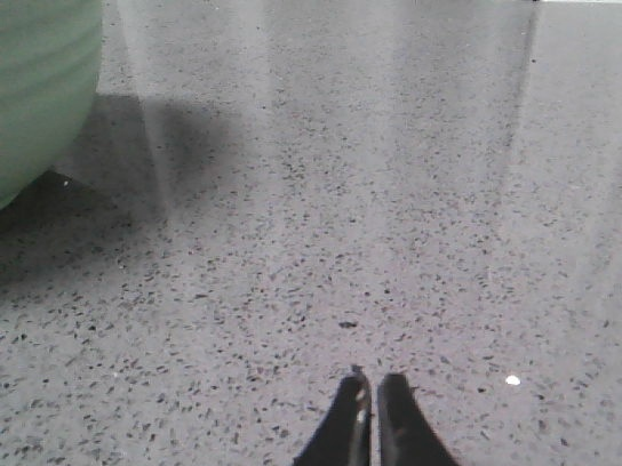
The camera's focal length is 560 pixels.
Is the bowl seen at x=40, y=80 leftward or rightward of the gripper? left
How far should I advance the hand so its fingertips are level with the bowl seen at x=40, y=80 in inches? around 4.0 inches
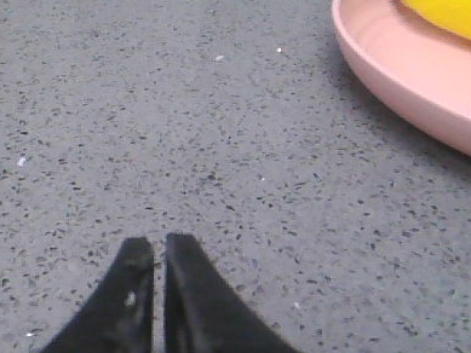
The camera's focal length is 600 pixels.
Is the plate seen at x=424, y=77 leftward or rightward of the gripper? right
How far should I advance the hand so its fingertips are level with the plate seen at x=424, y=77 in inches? around 6.7 inches
